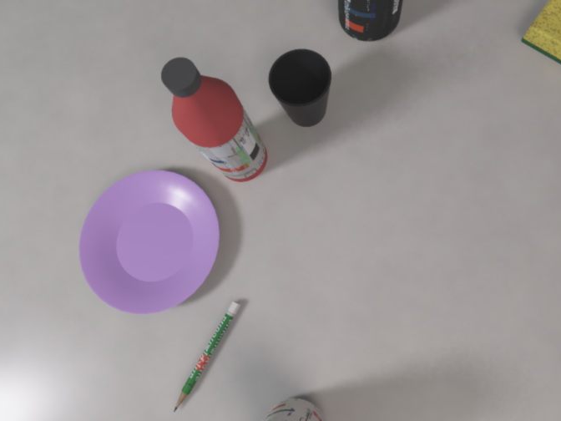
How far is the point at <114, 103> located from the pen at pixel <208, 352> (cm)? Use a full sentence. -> distance from the point at <114, 103> to the pen at pixel <208, 352> is roughly 36.3 cm
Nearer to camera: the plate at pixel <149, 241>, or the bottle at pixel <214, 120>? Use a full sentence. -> Of the plate at pixel <149, 241> and the bottle at pixel <214, 120>, the shallower in depth is the bottle.
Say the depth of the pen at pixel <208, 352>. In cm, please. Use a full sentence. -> The camera is separated from the pen at pixel <208, 352> by 48.7 cm.
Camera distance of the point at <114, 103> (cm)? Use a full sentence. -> The point at <114, 103> appears at a camera distance of 59.3 cm.
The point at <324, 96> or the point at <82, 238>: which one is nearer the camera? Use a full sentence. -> Of the point at <324, 96> and the point at <82, 238>, the lower depth value goes to the point at <324, 96>.
